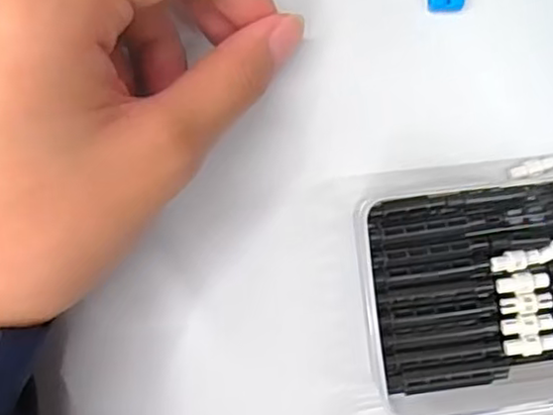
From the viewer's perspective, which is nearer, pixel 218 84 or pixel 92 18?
pixel 92 18

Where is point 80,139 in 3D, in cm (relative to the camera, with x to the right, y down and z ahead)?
(-4.4, -1.5, 15.2)

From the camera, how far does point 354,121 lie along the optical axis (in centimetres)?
21.5

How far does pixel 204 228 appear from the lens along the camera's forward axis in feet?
0.703

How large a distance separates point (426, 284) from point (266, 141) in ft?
0.220

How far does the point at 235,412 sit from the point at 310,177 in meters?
0.078

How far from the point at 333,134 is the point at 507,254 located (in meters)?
0.066

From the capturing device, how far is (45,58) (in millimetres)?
142

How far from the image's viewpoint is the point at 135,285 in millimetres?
213

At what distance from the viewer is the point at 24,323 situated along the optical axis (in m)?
0.161

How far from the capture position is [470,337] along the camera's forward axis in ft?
0.653

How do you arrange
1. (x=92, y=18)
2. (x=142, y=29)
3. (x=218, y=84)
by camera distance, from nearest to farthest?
1. (x=92, y=18)
2. (x=218, y=84)
3. (x=142, y=29)

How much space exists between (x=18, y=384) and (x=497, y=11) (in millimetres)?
179

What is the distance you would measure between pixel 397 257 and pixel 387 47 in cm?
6.9

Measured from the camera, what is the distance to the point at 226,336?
0.215 metres

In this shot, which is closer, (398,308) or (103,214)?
(103,214)

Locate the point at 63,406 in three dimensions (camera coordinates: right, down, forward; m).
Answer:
(-0.065, 0.061, 0.213)

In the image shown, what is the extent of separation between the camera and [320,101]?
215 millimetres

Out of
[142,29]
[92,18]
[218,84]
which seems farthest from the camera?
[142,29]

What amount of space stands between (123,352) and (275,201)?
0.066 meters

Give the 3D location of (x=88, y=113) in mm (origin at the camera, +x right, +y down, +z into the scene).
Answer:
(-42, -21, 153)

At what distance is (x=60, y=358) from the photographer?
0.212 m

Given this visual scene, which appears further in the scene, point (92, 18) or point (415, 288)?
point (415, 288)
